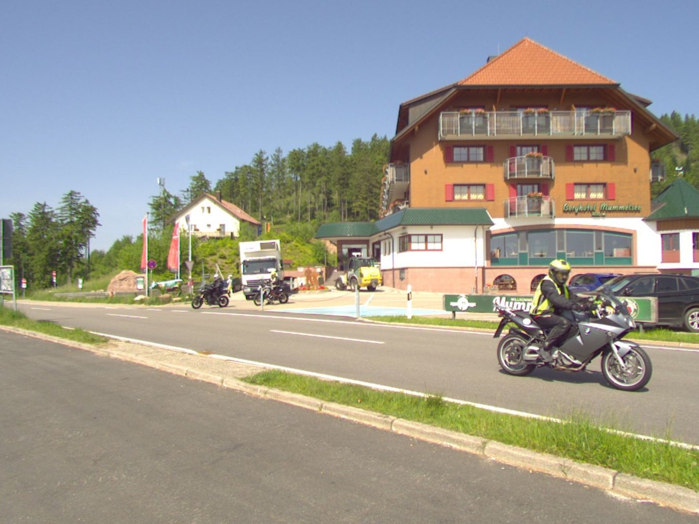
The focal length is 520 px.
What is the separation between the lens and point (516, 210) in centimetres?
3787

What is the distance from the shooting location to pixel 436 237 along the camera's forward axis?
38.1 metres

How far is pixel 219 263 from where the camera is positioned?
6960 cm

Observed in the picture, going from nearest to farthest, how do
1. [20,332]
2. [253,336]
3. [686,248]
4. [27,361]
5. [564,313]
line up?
[564,313] → [27,361] → [253,336] → [20,332] → [686,248]

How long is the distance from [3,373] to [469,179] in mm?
35057

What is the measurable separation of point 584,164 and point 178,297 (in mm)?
31636

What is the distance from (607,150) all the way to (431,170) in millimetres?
13511

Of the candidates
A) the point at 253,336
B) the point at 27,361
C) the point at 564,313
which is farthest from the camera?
the point at 253,336

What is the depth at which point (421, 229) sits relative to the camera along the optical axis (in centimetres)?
3802

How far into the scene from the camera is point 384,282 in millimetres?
44021

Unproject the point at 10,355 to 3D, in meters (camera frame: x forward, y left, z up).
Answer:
(10.30, 6.54, -1.77)

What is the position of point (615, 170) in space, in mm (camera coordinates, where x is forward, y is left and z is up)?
(38676, -20242, 6728)

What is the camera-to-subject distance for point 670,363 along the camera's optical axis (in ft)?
27.2

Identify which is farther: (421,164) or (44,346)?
(421,164)

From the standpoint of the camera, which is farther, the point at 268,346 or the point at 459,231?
the point at 459,231

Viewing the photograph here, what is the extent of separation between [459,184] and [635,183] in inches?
527

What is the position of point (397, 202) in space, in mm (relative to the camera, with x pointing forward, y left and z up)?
(44853, -4216, 5016)

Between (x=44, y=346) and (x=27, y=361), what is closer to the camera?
(x=27, y=361)

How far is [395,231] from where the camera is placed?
39.8 metres

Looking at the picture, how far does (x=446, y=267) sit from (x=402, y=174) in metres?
8.04

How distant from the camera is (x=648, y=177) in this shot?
38531mm

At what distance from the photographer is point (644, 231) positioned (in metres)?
38.5

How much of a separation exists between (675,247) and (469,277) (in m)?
18.5
